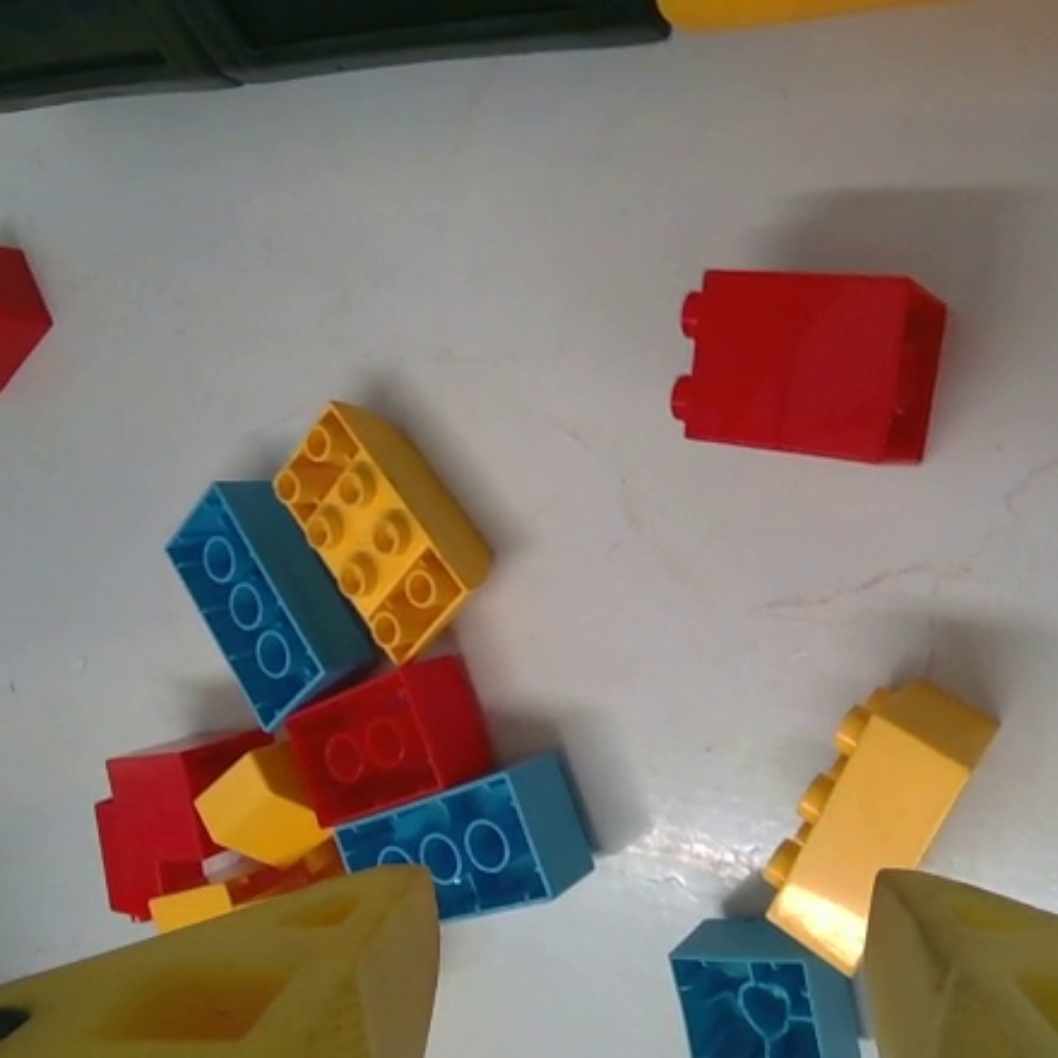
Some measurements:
Prompt: If the blue lego at (289, 636) were moved to exactly where the red lego at (813, 361) is, would it look smaller in the photo?
Response: no

Prompt: If the blue lego at (289, 636) were perfectly sharp in this shot, would any blur on the red lego at (813, 361) come from it being behind the focus or in front of the focus?
Response: in front of the focus

Prompt: Between the red lego at (813, 361) and the blue lego at (289, 636), which has the larger pixel column number, counting from the image's left edge: the red lego at (813, 361) or the blue lego at (289, 636)?
Response: the red lego

Prompt: If a robot correctly reported which side of the blue lego at (289, 636) the red lego at (813, 361) is on, what did it report, right or left?
Response: right

